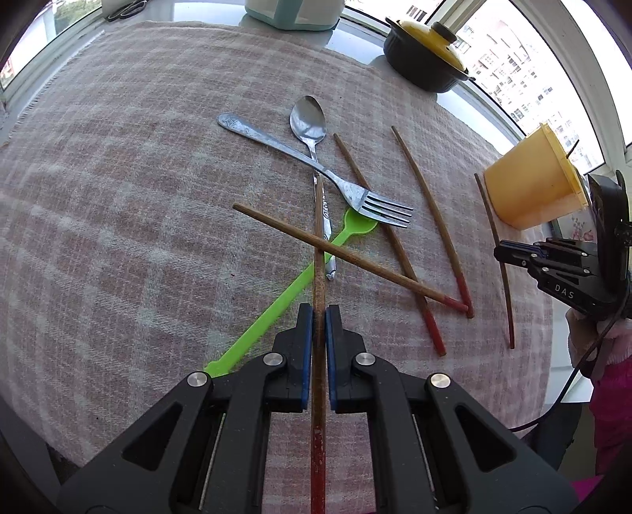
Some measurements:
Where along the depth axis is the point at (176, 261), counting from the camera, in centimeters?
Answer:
About 13.5 cm.
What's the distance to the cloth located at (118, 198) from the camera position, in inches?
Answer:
About 5.1 in.
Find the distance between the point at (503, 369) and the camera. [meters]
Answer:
About 0.207 m.
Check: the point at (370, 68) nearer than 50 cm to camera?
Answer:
Yes.
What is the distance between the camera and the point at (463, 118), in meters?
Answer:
About 0.352 m.
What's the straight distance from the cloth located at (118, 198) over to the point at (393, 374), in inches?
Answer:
About 7.6 in.
